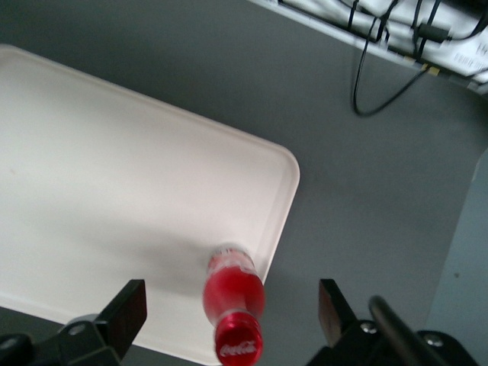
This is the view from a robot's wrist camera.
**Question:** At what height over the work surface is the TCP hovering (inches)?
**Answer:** 7.5 inches

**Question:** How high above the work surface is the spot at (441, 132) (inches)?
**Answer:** 0.0 inches

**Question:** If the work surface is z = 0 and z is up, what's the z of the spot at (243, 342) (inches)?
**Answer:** 7.3 inches

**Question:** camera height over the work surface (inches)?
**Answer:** 13.7 inches

